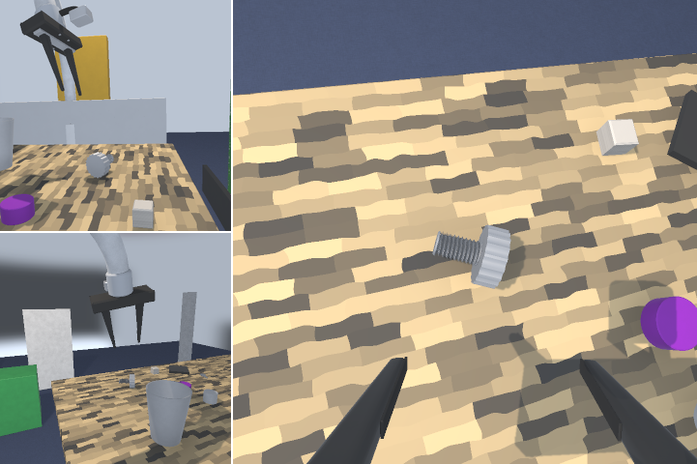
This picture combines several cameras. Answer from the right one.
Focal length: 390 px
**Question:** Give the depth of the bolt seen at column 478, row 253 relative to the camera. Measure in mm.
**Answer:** about 298 millimeters

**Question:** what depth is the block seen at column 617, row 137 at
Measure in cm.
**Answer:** about 35.4 centimeters

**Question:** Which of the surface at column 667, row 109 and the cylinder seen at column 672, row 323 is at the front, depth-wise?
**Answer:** the cylinder seen at column 672, row 323

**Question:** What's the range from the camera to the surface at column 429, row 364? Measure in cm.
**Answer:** about 30.3 centimeters

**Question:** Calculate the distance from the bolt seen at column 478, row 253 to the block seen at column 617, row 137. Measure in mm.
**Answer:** about 175 millimeters

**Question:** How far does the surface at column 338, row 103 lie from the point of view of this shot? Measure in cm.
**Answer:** about 34.1 centimeters

